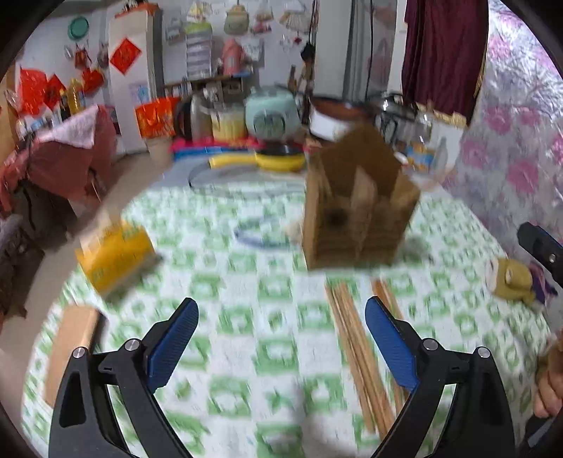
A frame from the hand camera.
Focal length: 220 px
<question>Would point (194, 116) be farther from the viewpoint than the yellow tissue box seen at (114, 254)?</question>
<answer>Yes</answer>
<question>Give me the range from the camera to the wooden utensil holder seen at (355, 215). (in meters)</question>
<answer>0.251 meters</answer>
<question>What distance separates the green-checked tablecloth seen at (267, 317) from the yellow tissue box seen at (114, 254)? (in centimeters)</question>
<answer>22.4 centimeters</answer>
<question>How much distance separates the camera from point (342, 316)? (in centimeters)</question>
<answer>24.9 centimeters</answer>
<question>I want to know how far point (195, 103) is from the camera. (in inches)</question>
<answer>29.1 inches</answer>
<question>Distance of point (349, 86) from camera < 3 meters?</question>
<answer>Yes</answer>
